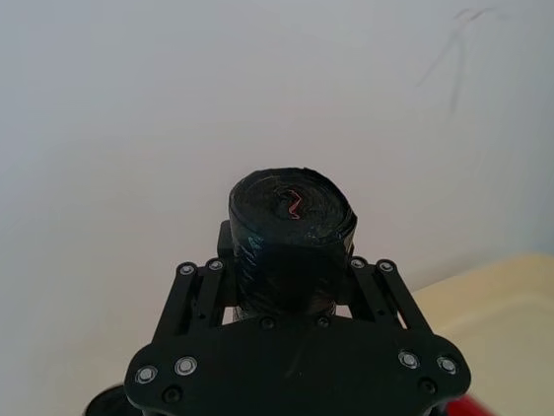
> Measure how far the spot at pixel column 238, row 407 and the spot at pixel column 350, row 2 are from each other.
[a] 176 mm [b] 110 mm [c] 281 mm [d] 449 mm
[d]
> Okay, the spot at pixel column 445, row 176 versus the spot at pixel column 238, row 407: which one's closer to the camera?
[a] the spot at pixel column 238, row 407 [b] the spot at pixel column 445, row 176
[a]
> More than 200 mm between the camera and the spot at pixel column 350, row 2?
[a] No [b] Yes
[b]
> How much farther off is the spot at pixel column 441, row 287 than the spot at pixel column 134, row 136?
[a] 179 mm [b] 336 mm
[a]
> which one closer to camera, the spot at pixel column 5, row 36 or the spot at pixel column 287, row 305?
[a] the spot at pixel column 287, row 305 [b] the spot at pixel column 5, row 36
[a]
